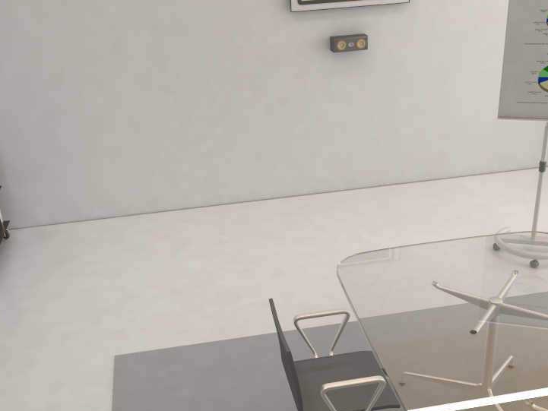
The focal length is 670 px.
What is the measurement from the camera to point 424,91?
6.07 meters

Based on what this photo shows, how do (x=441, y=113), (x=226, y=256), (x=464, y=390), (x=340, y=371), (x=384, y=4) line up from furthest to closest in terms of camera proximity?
(x=441, y=113) > (x=384, y=4) > (x=226, y=256) > (x=340, y=371) > (x=464, y=390)

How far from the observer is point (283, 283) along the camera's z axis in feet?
15.8

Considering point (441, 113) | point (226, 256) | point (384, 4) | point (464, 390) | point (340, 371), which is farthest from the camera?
point (441, 113)

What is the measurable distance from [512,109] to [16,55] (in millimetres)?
3771

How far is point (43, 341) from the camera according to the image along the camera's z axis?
430 cm

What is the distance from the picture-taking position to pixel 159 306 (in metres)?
4.62

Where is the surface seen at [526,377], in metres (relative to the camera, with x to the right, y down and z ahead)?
(1.00, 0.68, 2.68)

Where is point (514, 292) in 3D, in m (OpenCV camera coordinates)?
(1.16, 0.42, 3.26)

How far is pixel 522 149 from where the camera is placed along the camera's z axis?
6497 millimetres

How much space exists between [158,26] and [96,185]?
1.47 m

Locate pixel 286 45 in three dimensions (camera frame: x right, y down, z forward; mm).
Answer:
(108, -1341, 5683)

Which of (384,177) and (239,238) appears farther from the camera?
(384,177)

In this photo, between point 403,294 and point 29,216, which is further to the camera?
point 29,216

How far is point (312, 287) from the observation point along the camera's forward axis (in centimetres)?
476

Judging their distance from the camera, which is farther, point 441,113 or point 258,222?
point 441,113

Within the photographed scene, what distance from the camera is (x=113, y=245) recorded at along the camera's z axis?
5491 mm

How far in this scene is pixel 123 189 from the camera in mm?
5917

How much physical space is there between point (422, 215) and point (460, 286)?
247 centimetres

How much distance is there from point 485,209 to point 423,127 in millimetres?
959

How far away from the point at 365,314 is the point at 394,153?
335 centimetres

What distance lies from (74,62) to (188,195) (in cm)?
149

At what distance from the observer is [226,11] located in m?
5.48
